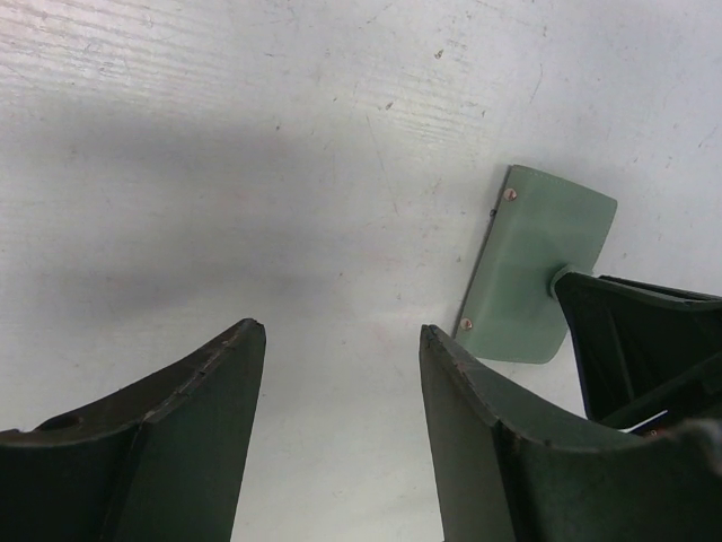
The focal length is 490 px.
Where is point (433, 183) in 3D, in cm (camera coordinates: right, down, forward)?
(3.5, -4.2, 23.9)

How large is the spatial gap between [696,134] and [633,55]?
3.75 inches

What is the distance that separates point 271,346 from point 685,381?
6.43 inches

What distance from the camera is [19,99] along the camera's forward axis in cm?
15.1

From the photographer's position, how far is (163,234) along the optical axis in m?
0.184

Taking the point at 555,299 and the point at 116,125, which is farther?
the point at 555,299

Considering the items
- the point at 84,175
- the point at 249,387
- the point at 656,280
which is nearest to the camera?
the point at 249,387

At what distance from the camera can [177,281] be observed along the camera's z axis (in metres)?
0.192

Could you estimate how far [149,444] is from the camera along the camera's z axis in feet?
0.229

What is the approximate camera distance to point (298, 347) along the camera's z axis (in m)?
0.227

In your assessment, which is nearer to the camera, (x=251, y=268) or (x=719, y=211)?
(x=251, y=268)

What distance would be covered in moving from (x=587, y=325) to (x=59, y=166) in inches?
9.02

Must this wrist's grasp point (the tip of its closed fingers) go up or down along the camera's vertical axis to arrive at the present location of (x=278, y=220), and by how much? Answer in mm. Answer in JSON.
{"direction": "up", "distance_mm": 40}

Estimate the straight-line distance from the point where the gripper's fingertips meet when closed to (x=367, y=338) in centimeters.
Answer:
9.8

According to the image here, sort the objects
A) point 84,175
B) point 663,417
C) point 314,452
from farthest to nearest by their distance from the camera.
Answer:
1. point 314,452
2. point 663,417
3. point 84,175

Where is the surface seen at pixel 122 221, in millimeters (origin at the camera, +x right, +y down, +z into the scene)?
(-87, -18, 176)

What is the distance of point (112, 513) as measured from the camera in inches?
2.37

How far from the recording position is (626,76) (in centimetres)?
28.4

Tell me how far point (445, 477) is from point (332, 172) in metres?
0.141

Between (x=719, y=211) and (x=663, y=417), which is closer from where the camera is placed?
(x=663, y=417)

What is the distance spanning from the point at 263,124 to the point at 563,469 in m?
0.174

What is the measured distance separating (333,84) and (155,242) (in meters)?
0.095

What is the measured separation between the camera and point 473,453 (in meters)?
0.080

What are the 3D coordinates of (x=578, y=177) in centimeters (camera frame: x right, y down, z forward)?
(12.8, -5.5, 28.8)

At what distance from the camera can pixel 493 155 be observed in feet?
0.827

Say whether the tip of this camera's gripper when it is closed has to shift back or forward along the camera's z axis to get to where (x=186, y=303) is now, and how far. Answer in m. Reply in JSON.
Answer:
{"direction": "forward", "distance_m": 0.047}

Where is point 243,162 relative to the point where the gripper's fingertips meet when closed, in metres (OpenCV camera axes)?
(-0.040, -0.061, 0.042)
